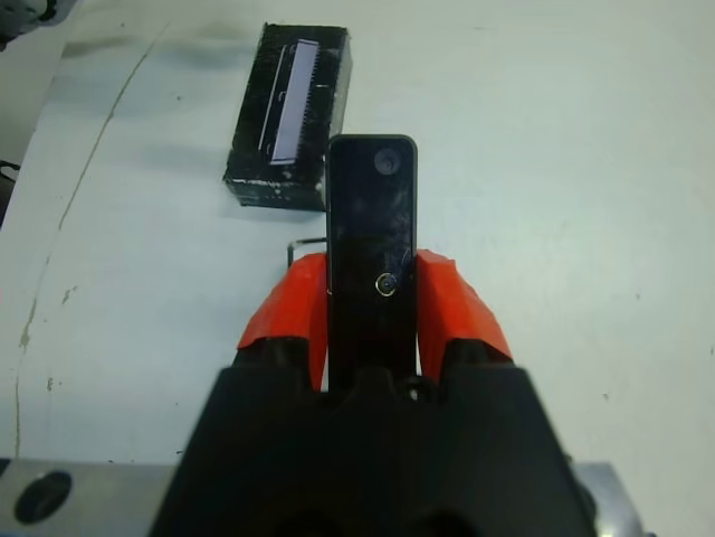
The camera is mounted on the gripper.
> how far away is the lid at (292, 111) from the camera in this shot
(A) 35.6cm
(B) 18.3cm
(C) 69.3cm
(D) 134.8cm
B
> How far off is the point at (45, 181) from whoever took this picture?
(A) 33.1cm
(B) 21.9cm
B
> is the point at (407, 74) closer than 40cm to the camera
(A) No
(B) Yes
B
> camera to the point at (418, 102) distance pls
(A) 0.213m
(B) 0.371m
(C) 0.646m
A
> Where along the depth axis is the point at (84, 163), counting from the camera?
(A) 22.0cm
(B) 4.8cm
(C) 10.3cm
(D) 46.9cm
A
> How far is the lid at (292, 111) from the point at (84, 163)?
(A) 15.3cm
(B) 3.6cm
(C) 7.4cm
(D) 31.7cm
A
